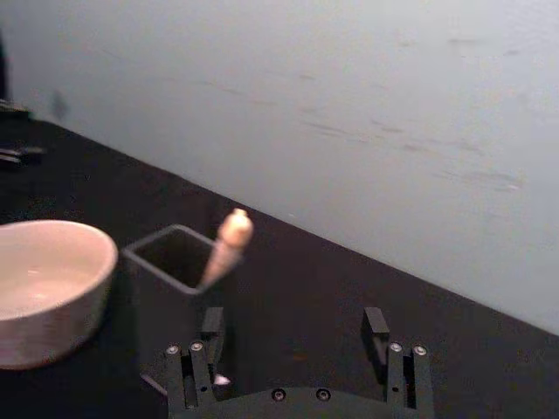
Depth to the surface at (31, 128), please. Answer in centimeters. 75.6 cm
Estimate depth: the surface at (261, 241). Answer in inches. 19.1 in
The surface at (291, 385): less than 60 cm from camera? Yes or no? yes
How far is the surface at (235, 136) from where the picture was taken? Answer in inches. 21.7 in
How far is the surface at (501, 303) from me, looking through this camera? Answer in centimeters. 42.9 cm
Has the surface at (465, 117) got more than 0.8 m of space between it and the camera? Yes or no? no
